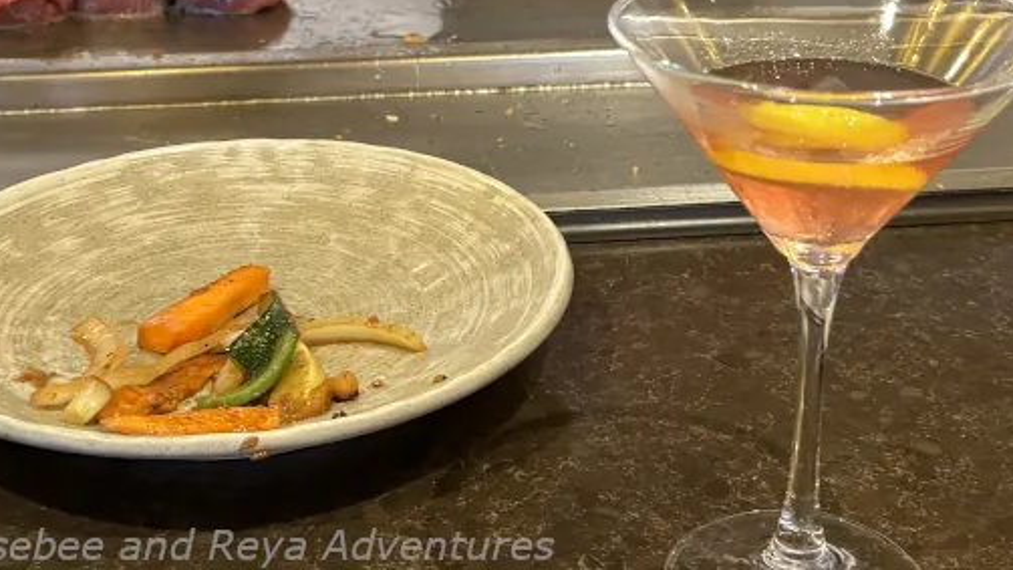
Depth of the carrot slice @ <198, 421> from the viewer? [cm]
approx. 79.7cm
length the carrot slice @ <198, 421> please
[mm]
approx. 62mm
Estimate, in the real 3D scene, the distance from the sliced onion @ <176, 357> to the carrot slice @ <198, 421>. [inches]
approx. 1.8in
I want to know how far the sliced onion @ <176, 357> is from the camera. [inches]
approx. 32.9in
